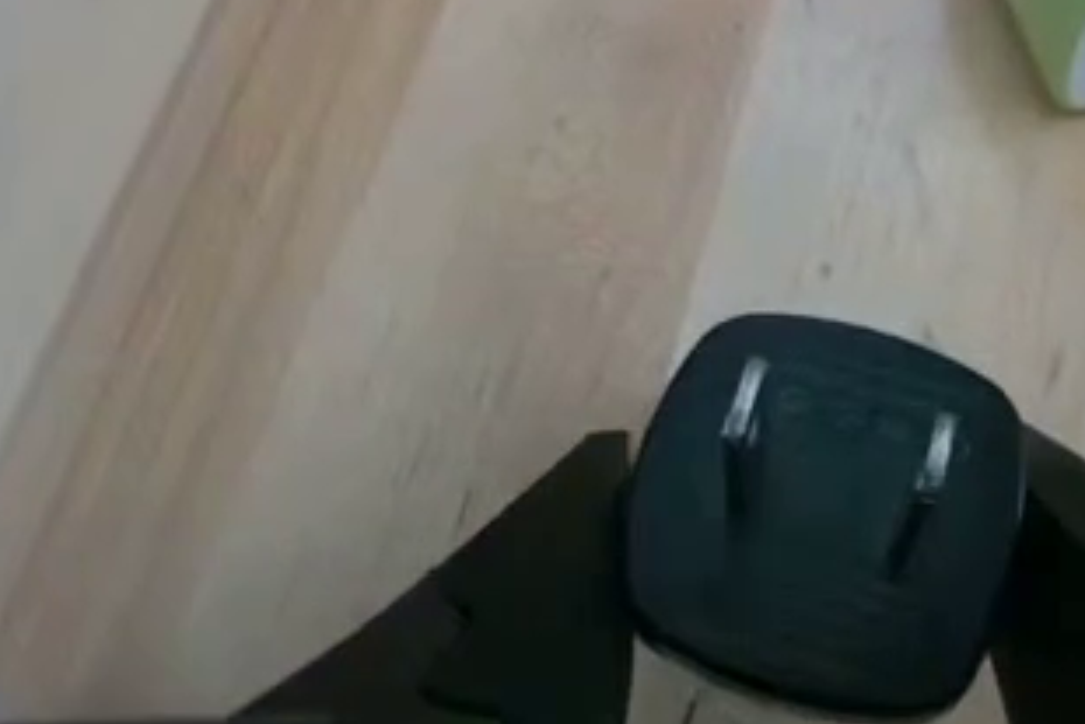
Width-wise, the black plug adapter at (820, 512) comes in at 2.9 cm.
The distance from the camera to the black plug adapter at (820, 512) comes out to 8.6 cm.
